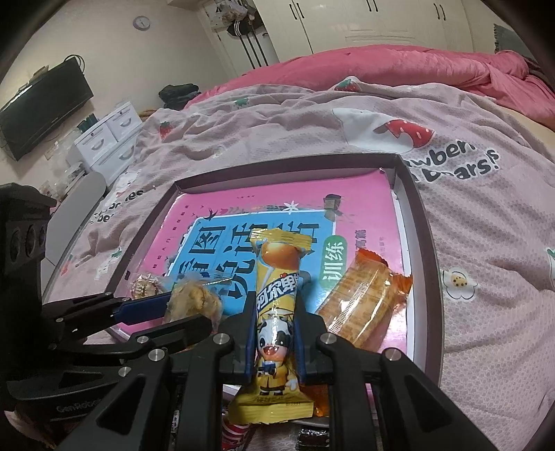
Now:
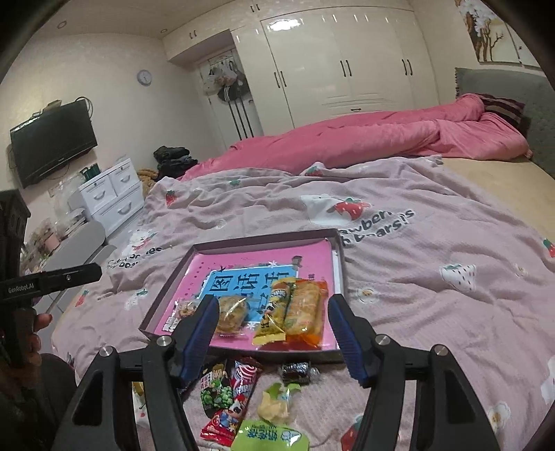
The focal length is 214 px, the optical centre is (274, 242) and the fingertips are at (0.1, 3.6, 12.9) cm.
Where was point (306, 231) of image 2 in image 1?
[348, 154]
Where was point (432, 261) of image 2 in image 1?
[532, 236]
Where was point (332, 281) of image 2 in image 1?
[397, 247]
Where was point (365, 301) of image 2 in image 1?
[455, 296]
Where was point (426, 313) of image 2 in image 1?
[533, 333]
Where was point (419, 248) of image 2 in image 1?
[516, 212]
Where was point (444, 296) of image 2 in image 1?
[549, 302]
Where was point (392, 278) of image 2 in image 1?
[491, 256]
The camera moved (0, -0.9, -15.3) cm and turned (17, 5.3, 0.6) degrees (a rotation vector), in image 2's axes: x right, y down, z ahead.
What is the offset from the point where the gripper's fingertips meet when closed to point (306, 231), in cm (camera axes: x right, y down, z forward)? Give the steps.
Match in image 1: (348, 154)
Lens distortion: too large to triangulate
Depth by eye ≈ 37.9 cm
Right of the camera = (x - centre x) × depth / focal length = (306 - 274) × 37.9 / 214 = 5.7 cm
Down from the camera = (y - centre y) × depth / focal length = (231 - 242) × 37.9 / 214 = -1.9 cm
From the fingertips = (right, down, depth) - fingertips = (5.7, -1.9, 37.9) - (0.1, 3.6, 12.9) = (5.6, -5.5, 25.0) cm
Would closing now pinch that exact spot? no
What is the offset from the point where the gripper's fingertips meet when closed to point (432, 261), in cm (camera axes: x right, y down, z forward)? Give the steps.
Match in image 1: (532, 236)
Lens distortion: too large to triangulate
Depth by eye ≈ 25.0 cm
Right of the camera ≈ 23.1 cm
Down from the camera ≈ 2.7 cm
From the fingertips = (right, down, depth) - fingertips = (23.1, 2.7, 25.0) - (0.1, 3.6, 12.9) = (23.0, -0.9, 12.1) cm
Would closing now pinch that exact spot? no
